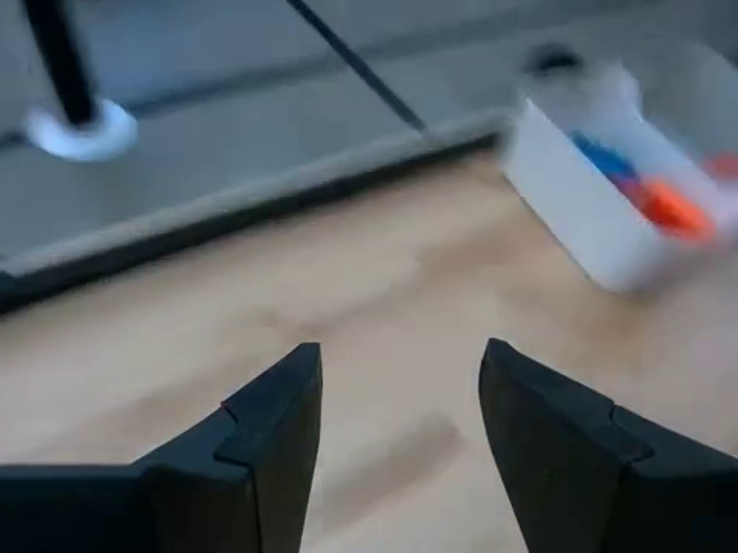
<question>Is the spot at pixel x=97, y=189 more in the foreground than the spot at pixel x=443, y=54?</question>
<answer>Yes.</answer>
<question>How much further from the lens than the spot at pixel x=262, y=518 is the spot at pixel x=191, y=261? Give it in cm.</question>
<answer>31.6 centimetres.</answer>
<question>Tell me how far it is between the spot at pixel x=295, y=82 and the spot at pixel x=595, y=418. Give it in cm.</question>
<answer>The distance is about 210.7 centimetres.</answer>
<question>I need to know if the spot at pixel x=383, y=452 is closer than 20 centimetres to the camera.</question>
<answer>No.</answer>
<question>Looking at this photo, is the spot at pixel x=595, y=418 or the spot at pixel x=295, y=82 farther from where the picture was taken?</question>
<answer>The spot at pixel x=295, y=82 is further.</answer>
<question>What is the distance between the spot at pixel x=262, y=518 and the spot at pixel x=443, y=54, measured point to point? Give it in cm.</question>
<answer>I'd say 243.9 centimetres.</answer>
